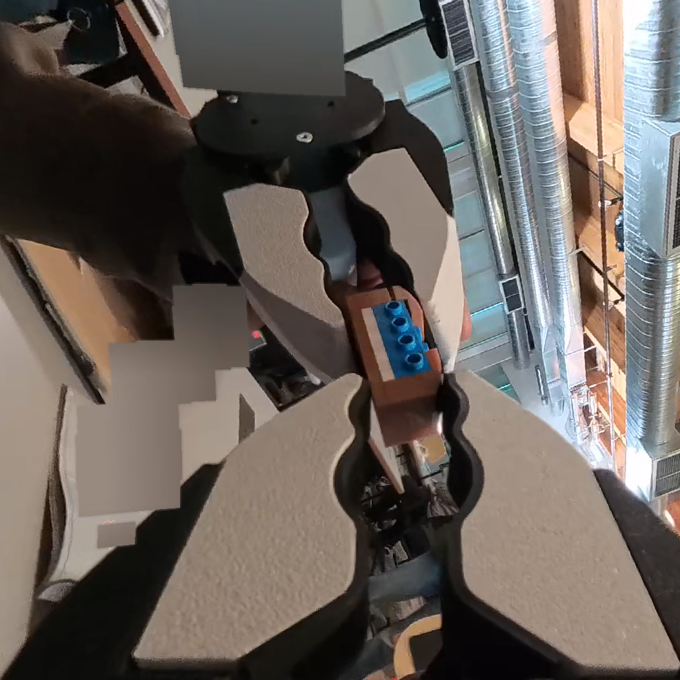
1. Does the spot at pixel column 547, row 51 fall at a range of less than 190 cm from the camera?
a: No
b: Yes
a: No
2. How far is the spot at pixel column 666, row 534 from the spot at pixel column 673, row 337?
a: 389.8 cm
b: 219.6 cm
a: 389.8 cm
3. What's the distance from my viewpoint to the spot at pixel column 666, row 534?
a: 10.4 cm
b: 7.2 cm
b: 7.2 cm
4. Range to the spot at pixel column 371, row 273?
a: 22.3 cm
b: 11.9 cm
a: 22.3 cm
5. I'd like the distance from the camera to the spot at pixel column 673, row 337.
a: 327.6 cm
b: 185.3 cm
a: 327.6 cm
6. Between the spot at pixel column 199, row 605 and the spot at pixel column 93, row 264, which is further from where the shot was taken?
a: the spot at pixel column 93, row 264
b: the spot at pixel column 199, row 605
a: the spot at pixel column 93, row 264
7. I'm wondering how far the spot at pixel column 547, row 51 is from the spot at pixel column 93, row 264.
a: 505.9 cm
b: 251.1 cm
a: 505.9 cm
